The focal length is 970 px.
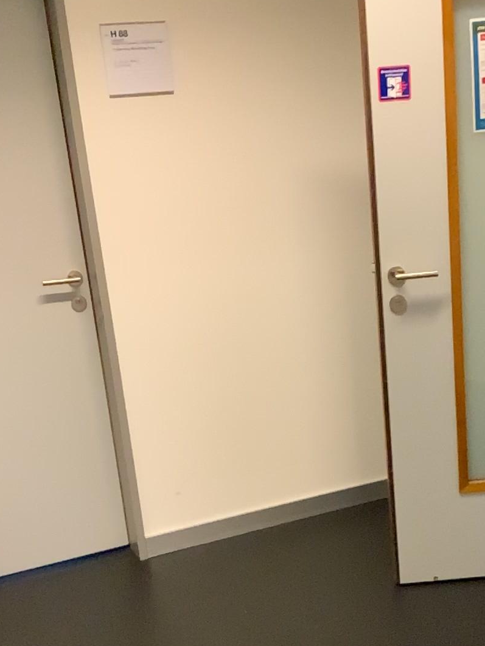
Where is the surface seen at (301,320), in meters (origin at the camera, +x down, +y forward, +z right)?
(-0.01, 3.57, 0.22)

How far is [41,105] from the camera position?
10.7 ft

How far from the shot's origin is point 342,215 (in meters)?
3.58

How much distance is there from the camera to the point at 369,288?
3461 millimetres

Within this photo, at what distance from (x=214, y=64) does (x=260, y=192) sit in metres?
0.44

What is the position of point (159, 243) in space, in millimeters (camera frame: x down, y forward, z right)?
(-267, 3322, -275)

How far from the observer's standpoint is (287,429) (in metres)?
3.62

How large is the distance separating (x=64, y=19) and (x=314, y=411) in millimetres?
1594

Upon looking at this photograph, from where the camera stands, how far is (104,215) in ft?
10.6

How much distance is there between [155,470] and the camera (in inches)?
136

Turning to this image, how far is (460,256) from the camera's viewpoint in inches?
112

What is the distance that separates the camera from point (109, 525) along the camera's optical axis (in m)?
3.55

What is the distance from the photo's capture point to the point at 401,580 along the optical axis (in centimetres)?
300

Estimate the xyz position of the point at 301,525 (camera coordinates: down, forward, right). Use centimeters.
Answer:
(76, 359, 22)
